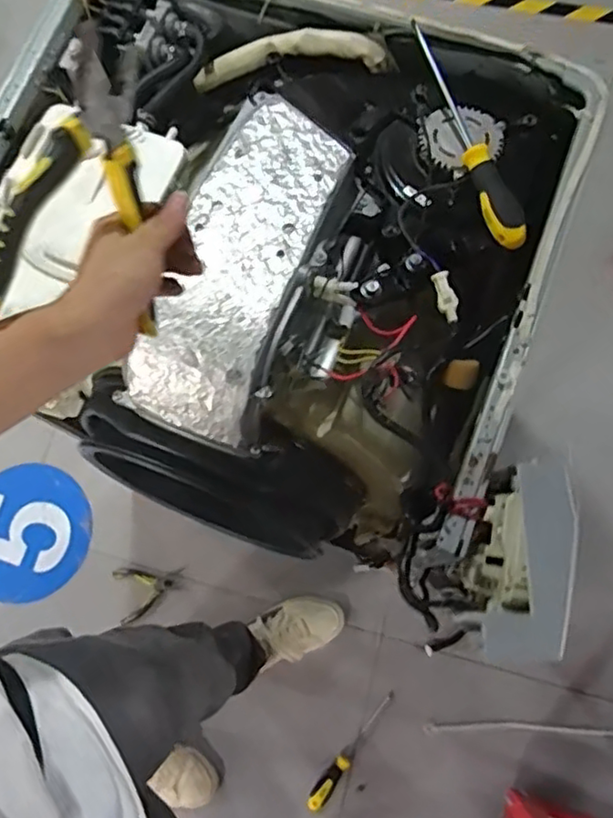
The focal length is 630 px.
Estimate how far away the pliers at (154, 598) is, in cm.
126.7
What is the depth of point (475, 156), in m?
0.572
